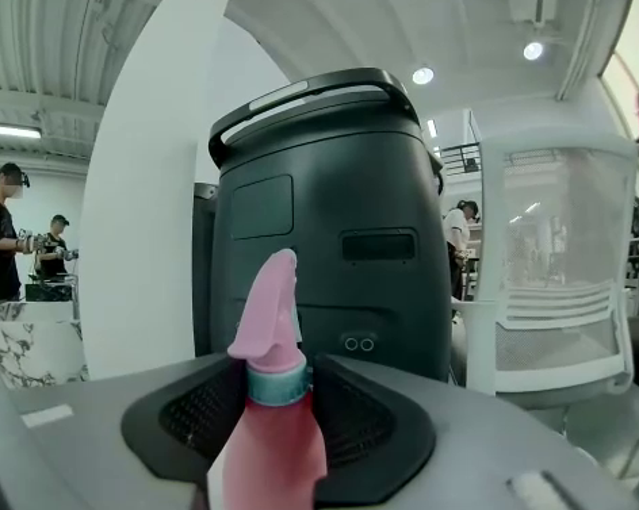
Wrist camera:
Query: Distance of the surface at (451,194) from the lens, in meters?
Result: 4.703
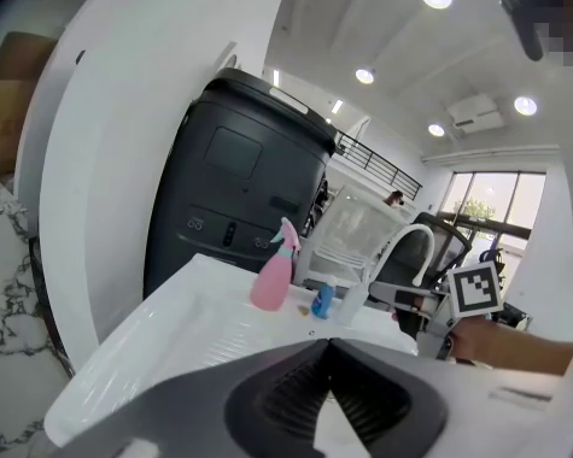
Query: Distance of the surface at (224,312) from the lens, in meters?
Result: 0.351
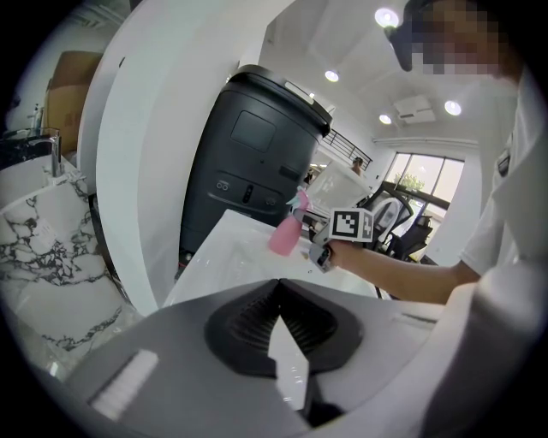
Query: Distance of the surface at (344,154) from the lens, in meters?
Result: 5.492
